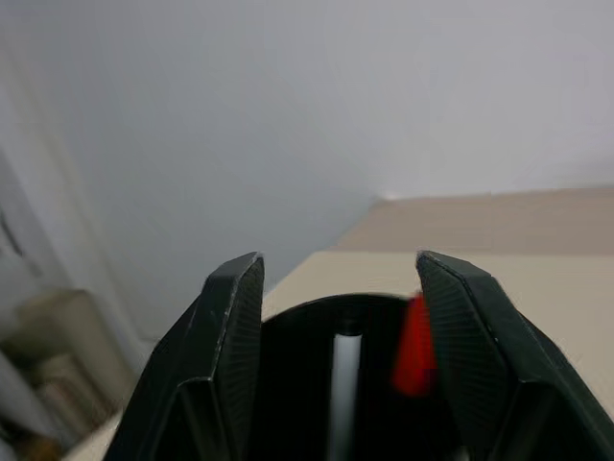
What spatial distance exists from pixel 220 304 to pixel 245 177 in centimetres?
70.1

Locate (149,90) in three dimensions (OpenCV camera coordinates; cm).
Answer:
(-32.9, -29.0, 77.7)

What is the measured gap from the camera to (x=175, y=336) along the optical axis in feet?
0.222

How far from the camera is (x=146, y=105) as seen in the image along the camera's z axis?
31.23 inches

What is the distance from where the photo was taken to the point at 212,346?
0.062 meters

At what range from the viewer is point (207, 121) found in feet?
2.445

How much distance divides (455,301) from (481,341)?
0.039 feet

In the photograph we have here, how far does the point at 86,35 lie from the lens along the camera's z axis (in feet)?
2.608

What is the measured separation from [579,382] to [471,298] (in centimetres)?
2.1

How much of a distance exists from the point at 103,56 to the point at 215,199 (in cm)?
38.7

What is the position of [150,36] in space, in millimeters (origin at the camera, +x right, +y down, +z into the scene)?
(-310, -381, 734)

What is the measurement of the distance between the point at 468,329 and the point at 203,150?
765 mm

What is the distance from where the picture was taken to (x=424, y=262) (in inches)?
3.91

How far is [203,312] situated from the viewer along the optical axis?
0.227ft

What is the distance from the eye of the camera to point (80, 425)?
3.086 ft

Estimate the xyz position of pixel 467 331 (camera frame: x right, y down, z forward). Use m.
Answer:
(0.030, 0.019, 0.071)

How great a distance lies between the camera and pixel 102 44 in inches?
30.94

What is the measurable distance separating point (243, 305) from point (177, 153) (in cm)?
79.6
